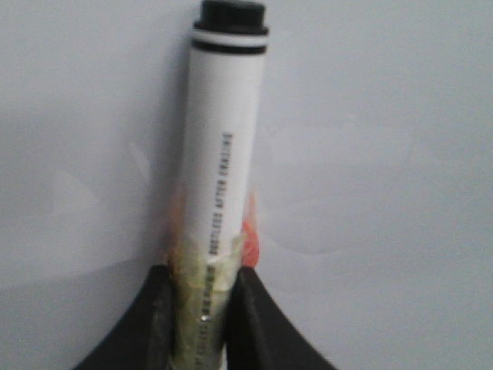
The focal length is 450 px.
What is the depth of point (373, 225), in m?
0.14
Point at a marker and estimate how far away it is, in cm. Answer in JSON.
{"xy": [230, 34], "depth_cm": 8.0}
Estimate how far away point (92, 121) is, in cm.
10.1
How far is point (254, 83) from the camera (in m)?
0.08
